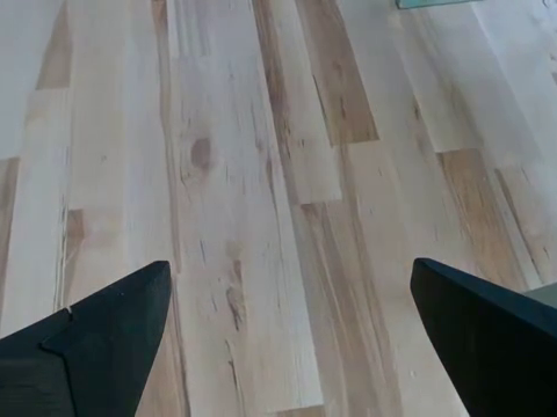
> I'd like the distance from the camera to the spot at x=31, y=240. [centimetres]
Approx. 28.2 cm.
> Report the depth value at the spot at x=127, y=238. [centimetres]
Approx. 28.6 cm.
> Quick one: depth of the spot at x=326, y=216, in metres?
Approx. 0.299 m.
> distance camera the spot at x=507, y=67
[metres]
Approx. 0.362 m.
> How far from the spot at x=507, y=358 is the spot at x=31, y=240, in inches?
Approx. 12.4 in.
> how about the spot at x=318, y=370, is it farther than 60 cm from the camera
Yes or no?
No.
